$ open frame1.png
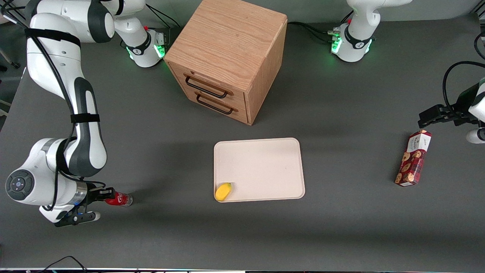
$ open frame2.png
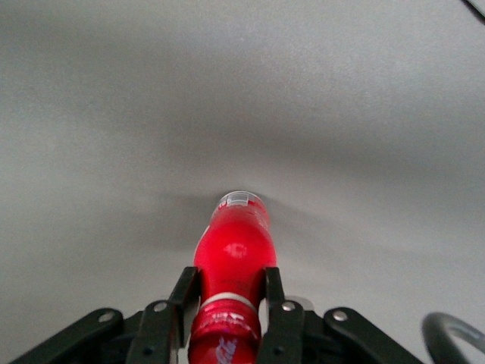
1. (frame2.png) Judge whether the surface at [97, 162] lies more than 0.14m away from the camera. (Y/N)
Y
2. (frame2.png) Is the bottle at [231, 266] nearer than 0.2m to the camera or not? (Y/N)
Y
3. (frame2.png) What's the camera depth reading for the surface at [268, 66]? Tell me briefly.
Around 0.262m.
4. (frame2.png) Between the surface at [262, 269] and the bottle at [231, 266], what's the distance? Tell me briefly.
roughly 0.016m
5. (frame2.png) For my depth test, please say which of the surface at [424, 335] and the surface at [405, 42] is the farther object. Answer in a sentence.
The surface at [424, 335] is farther.
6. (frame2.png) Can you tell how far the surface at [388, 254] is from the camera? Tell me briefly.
About 0.291m.
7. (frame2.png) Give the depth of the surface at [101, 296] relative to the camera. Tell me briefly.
Depth: 0.295m.
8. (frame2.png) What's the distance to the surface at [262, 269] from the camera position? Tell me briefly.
Looks like 0.146m.
